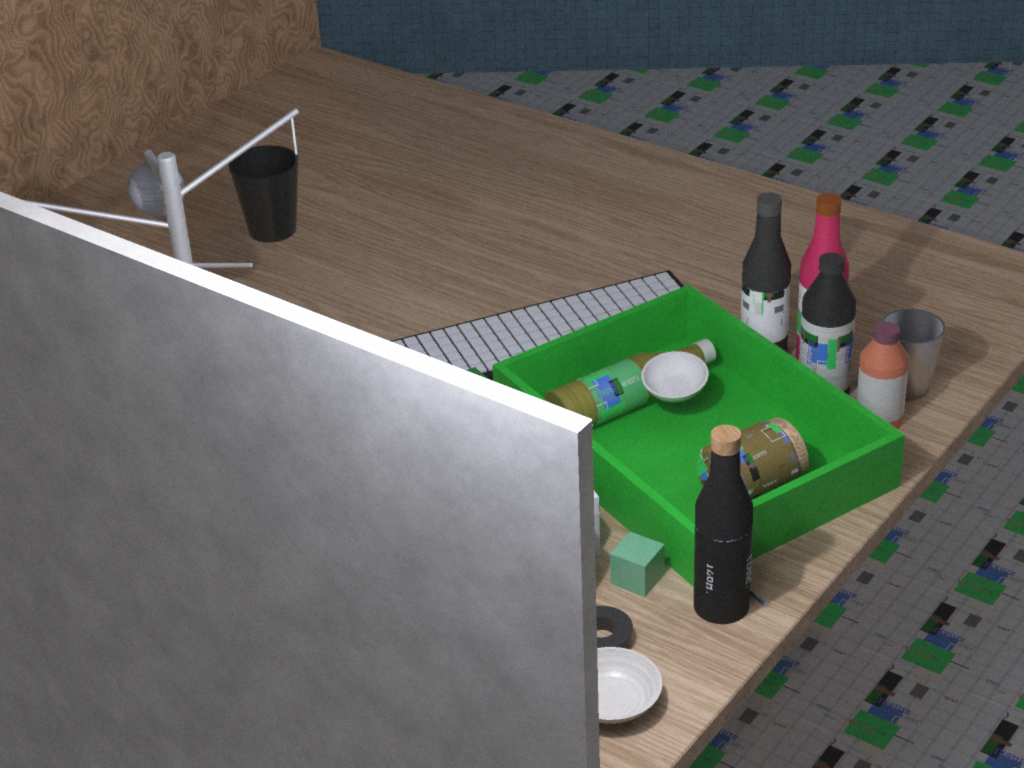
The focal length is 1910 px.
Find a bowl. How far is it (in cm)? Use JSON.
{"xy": [675, 376], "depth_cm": 232.6}
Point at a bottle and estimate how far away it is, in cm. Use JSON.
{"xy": [884, 374], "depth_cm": 224.6}
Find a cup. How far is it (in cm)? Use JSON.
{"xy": [919, 346], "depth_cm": 228.8}
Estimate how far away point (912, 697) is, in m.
2.847
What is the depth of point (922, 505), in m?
3.213
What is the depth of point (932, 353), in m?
2.304
